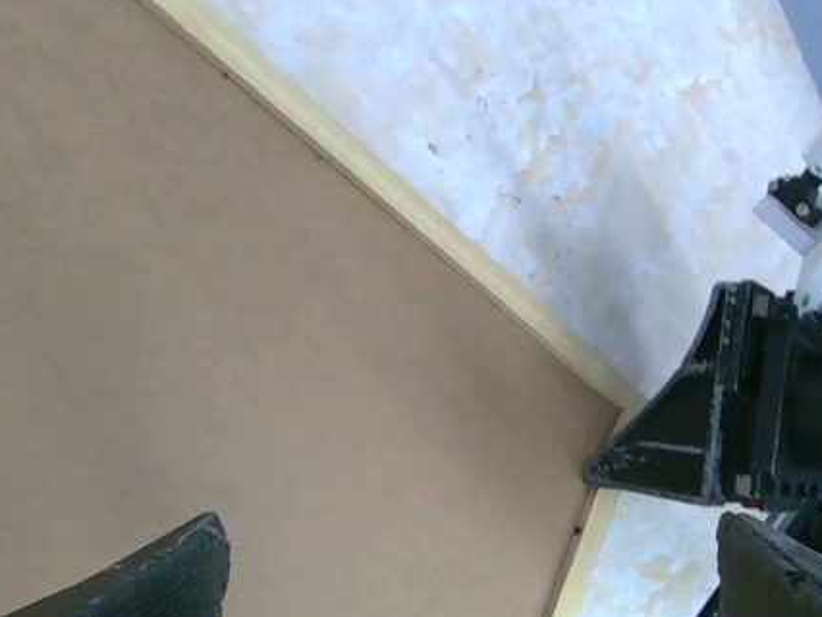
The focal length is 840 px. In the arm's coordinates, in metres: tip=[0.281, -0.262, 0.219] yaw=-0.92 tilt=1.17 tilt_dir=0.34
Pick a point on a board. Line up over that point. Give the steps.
Board: pixel (47, 321)
Going straight down, the gripper lands at: (159, 565)
Offset right in the picture ≈ -0.047 m
Offset up in the picture ≈ 0.086 m
Picture right, in the arm's axes = (cos(yaw), sin(yaw)) = (cos(-0.92), sin(-0.92)) = (0.606, -0.796)
Picture up, in the arm's axes = (-sin(yaw), cos(yaw)) = (0.796, 0.606)
Move = offset right × picture right + offset up × picture up = -0.047 × (0.606, -0.796) + 0.086 × (0.796, 0.606) = (0.040, 0.090) m
Target = tip + move = (0.281, -0.262) + (0.040, 0.090) = (0.321, -0.172) m
Length of the move = √(0.040² + 0.090²) = 0.098 m
Lined up before the move (within 0.02 m)? 0.098 ≥ 0.02, so no
